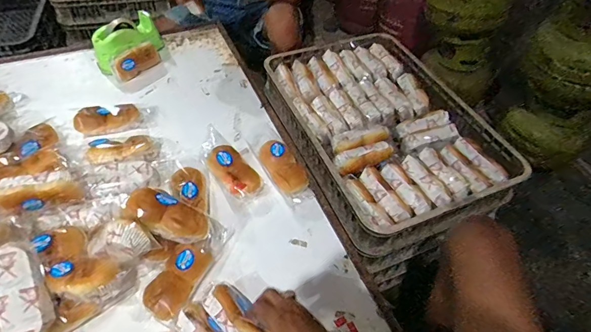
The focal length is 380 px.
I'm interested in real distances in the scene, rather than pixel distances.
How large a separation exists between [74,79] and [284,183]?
0.704 meters

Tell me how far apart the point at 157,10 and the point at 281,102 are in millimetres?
701

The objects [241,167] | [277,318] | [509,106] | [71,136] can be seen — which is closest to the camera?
[277,318]

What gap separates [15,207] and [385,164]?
0.713 m

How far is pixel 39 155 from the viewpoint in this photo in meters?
0.796

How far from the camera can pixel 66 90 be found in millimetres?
1007

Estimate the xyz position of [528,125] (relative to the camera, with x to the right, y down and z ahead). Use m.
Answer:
(0.601, -0.105, 0.972)

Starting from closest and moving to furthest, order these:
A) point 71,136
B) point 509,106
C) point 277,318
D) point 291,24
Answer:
point 277,318
point 71,136
point 291,24
point 509,106

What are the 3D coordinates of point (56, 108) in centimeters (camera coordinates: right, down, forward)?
(-60.0, -14.6, 94.5)

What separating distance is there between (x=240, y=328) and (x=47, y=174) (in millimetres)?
469

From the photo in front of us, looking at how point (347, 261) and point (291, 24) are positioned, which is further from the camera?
point (291, 24)

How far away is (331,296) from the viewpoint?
66.9cm

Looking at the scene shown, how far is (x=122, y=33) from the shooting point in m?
1.023

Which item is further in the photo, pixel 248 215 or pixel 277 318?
pixel 248 215

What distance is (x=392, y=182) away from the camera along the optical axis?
2.549 ft

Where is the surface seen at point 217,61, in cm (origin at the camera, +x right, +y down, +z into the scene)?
(-23.2, -31.0, 111.7)

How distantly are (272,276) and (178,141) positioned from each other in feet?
1.364

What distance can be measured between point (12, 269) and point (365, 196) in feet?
1.961

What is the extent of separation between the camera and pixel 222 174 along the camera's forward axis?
0.775 metres

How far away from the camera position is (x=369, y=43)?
3.513ft

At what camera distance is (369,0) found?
4.755 ft

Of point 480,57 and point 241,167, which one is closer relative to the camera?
point 241,167

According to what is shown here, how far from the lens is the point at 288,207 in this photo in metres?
0.777
